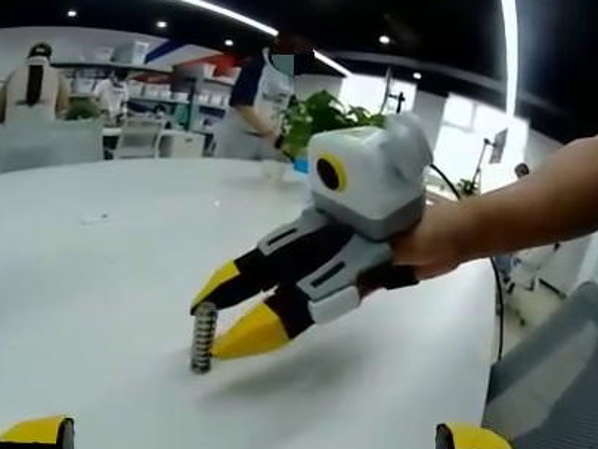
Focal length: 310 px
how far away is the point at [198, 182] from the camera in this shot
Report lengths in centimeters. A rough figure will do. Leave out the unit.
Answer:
82
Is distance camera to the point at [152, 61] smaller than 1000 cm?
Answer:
yes
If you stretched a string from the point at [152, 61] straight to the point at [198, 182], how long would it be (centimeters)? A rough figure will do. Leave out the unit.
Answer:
454
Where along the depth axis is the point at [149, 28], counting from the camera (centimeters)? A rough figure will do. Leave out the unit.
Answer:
380
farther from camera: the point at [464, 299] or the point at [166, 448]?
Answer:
point at [464, 299]
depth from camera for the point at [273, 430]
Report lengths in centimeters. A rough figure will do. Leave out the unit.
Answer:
17
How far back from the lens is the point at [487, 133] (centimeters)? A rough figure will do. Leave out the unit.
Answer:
433
